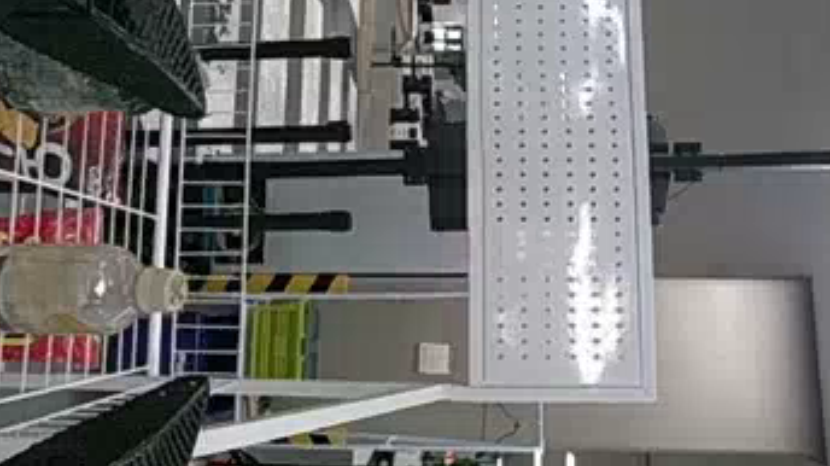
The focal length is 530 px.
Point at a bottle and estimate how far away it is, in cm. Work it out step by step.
Location: (63, 288)
Endpoints: (82, 245), (82, 334)
Size in the image = 334 - 245 = 89 px
Actual size ~ 6.0 cm
Distance = focal length * actual size / size in the image = 530 * 6.0 / 89 = 35.7 cm
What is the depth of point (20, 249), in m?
0.349
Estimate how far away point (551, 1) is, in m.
0.581
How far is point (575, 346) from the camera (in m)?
0.540
